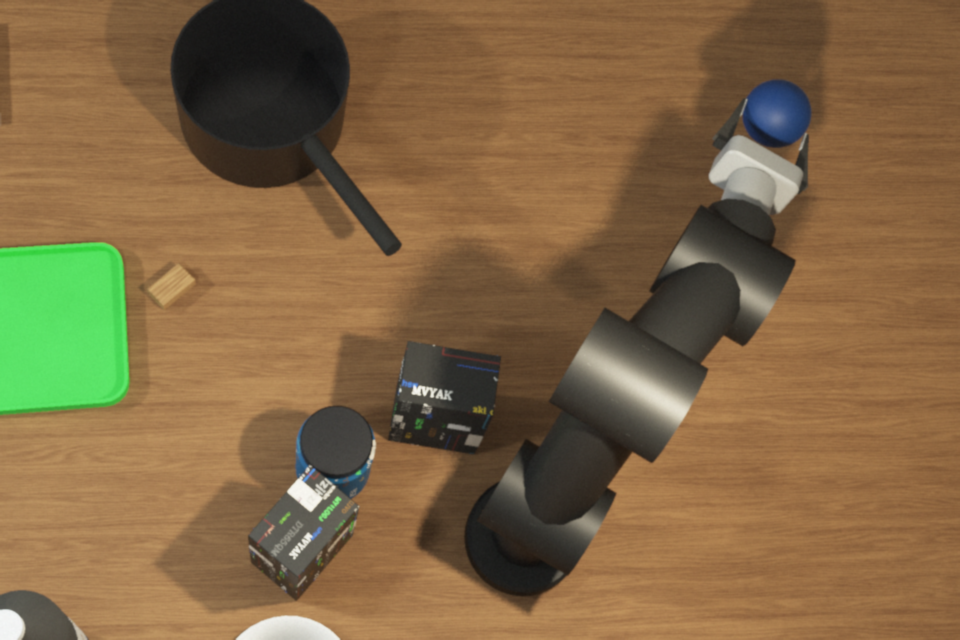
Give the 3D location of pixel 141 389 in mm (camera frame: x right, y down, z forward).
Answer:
(-377, 77, 1754)

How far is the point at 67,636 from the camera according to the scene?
1436 mm

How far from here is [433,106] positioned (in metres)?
1.91

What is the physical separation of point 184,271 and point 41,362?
7.34 inches

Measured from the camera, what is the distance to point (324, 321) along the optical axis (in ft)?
5.92

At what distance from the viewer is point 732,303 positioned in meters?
1.47

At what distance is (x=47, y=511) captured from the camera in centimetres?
170.0

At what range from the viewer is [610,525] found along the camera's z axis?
69.62 inches

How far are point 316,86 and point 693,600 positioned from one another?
74.6cm

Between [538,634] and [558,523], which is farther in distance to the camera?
[538,634]

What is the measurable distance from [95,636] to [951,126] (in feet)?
3.92

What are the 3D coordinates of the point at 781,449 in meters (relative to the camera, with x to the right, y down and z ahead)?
(0.348, 0.150, 1.821)

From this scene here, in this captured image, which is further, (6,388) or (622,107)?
(622,107)

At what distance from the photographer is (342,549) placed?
1.72m

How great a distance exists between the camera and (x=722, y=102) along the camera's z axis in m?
1.95

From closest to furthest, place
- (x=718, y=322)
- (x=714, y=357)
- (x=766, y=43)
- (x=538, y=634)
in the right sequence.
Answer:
(x=718, y=322) < (x=538, y=634) < (x=714, y=357) < (x=766, y=43)

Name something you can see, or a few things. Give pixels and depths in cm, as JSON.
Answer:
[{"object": "ball", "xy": [777, 113], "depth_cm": 164.4}, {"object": "block", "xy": [171, 286], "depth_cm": 177.5}]

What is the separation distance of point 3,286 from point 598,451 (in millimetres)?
748
